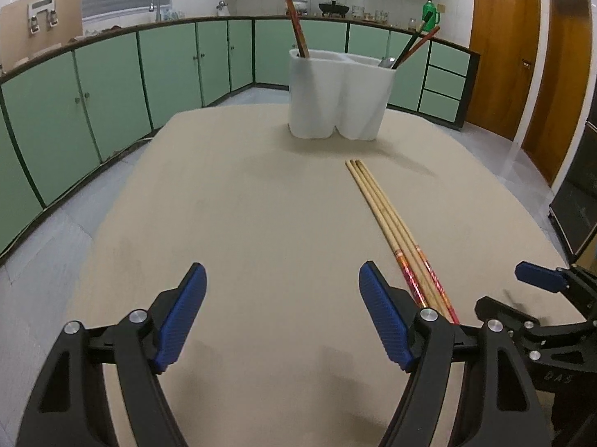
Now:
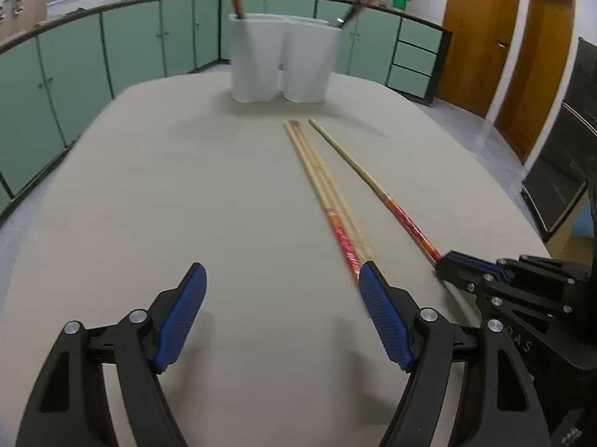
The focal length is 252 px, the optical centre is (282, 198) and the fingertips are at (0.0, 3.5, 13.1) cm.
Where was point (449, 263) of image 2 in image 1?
[489, 304]
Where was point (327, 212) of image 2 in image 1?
[395, 252]
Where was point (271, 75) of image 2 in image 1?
[330, 113]
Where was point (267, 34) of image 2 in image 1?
[328, 74]
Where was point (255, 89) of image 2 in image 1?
[314, 126]
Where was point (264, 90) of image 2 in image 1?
[323, 128]
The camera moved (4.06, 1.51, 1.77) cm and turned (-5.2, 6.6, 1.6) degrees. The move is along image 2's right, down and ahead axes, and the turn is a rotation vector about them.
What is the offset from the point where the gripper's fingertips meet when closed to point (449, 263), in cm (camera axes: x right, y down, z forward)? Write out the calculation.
Match in image 1: (489, 304)
Lens distortion: too large to triangulate
Depth ≈ 14.6 cm
Right of the camera ≈ 12.0 cm
Down from the camera ≈ 4.7 cm
From the fingertips = (right, down, depth) − fingertips = (12.0, 4.7, 14.6) − (0.0, 3.5, 13.1) = (12.0, 1.2, 1.5) cm
Between the fingers? no
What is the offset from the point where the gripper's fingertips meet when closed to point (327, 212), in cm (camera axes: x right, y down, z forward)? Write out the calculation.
Match in image 1: (395, 252)
Lens distortion: too large to triangulate
Depth ≈ 19.6 cm
Right of the camera = (x − centre x) × depth / focal length = (327 − 282) × 19.6 / 252 = 3.5 cm
Down from the camera = (y − centre y) × depth / focal length = (212 − 198) × 19.6 / 252 = 1.1 cm
From the fingertips = (right, down, depth) − fingertips = (3.5, 1.1, 19.6) − (0.0, 3.5, 13.1) = (3.5, -2.4, 6.5) cm
Between the fingers? no
